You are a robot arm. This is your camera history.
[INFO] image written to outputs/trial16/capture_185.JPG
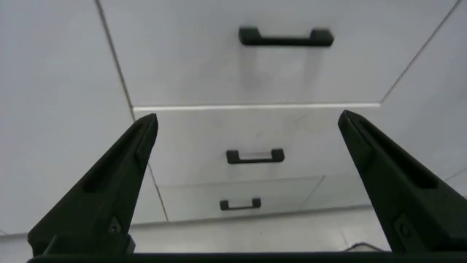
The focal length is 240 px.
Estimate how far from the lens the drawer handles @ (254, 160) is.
41.5 cm.
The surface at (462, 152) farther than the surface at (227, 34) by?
34.3 cm.
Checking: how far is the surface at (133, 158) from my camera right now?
9.9 cm.
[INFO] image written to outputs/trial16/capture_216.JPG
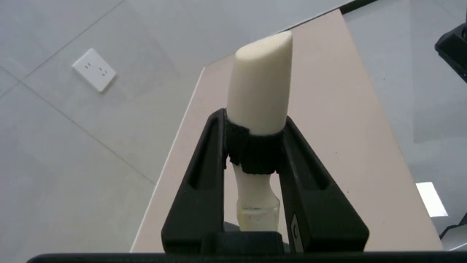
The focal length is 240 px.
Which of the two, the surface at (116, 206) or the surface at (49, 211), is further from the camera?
The surface at (116, 206).
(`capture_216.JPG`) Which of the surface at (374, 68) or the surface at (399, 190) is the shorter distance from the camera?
The surface at (399, 190).
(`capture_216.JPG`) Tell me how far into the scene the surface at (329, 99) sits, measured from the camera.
58.7 cm.
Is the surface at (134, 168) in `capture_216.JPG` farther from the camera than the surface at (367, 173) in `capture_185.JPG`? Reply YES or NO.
YES.
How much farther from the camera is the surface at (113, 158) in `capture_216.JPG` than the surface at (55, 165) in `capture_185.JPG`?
22.6 cm.
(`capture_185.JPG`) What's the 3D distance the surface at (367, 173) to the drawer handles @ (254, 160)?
31.2 cm.
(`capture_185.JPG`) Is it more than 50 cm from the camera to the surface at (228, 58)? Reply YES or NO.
NO.
